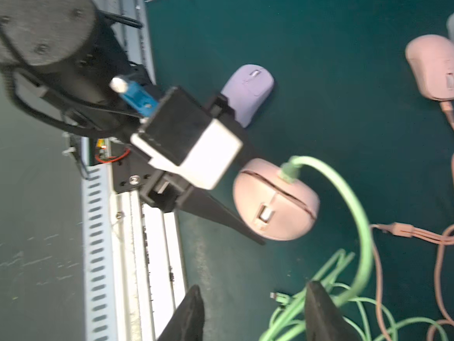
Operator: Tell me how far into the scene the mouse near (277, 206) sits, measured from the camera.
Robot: roughly 18.4cm
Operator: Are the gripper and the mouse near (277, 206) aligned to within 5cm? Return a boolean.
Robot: true
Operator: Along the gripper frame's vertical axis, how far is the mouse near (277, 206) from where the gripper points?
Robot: down: 2.4cm
